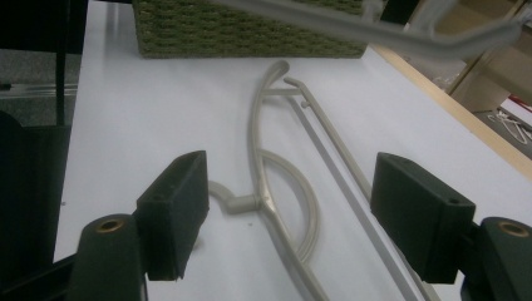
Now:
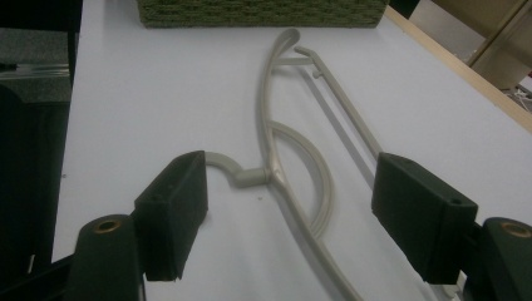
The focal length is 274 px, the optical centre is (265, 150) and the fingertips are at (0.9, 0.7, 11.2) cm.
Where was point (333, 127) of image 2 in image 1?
[320, 155]
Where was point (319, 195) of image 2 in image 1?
[306, 221]
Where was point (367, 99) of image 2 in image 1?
[352, 128]
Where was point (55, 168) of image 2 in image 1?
[54, 195]
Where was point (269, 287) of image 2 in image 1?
out of view
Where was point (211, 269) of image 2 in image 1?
[203, 293]
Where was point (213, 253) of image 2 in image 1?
[205, 279]
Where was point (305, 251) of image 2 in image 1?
[292, 275]
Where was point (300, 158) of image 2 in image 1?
[289, 186]
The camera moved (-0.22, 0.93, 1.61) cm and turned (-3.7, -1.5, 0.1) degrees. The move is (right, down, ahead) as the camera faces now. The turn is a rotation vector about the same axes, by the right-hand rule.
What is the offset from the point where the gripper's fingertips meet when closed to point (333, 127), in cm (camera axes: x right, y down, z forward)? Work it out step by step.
Match in image 1: (320, 155)
Lens distortion: small
With the camera's turn undone = (320, 155) rotated by (3.7, 1.5, -0.1) degrees = (328, 137)
Disparity in y = 137 - 127 = 10 px
Pixels from centre = 137 - 150 = -13 px
Depth = (focal length · move down - pixels from centre · move ahead) / disparity = (274 · 0.93 - (-13) · 1.61) / 10 = (254.82 - (-20.93)) / 10 = 275.75 / 10 = 27.6 cm
Right of the camera = (x - centre x) · depth / focal length = (333 - 265) · 27.6 / 274 = 6.8 cm
Down from the camera = (y - centre y) · depth / focal length = (127 - 150) · 27.6 / 274 = -2.3 cm
From the fingertips = (right, down, depth) - fingertips = (6.8, -2.3, 27.6) - (0.9, 0.7, 11.2) = (5.9, -3.0, 16.4) cm
Is that point where the fingertips would close? no
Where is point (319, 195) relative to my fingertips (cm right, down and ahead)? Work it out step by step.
Match in image 1: (306, 221)
Lens distortion: small
With the camera's turn undone = (306, 221) rotated by (3.7, 1.5, -0.1) degrees = (313, 203)
Disparity in y = 203 - 195 = 8 px, too small to triangulate
Depth by eye ≈ 22.9 cm
Right of the camera = (x - centre x) · depth / focal length = (319 - 265) · 22.9 / 274 = 4.5 cm
Down from the camera = (y - centre y) · depth / focal length = (195 - 150) · 22.9 / 274 = 3.8 cm
From the fingertips = (right, down, depth) - fingertips = (4.5, 3.8, 22.9) - (0.9, 0.7, 11.2) = (3.6, 3.1, 11.7) cm
Is that point where the fingertips would close? no
